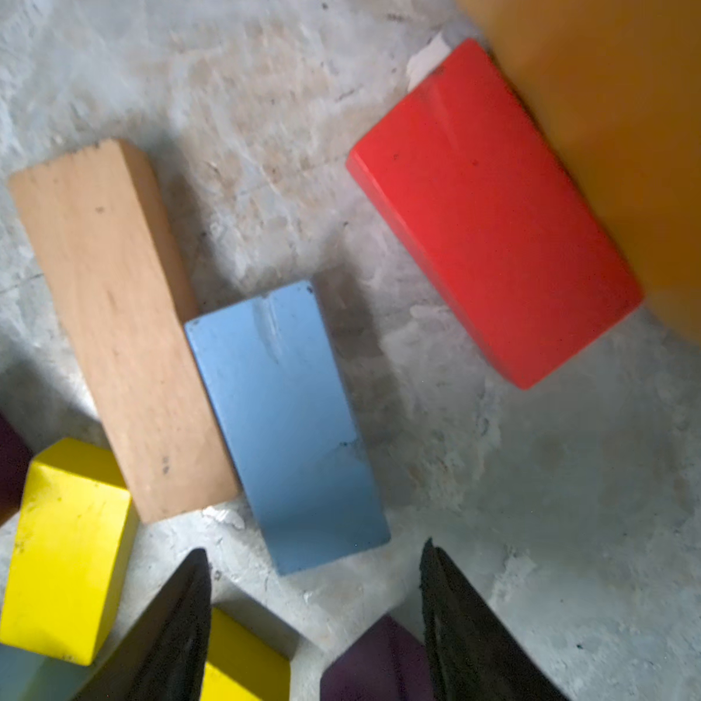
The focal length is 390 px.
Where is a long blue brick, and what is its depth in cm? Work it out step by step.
Position in the image: (260, 344)
Edges: (246, 300), (332, 560)
Size in pixels = √((332 − 246)² + (560 − 300)²) = 274 px
True size ≈ 5.9 cm
Distance from the camera = focal length × true size / size in pixels = 390 × 5.9 / 274 = 8.4 cm
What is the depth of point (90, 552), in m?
0.095
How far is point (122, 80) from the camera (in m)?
0.086
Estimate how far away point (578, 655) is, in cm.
11.5
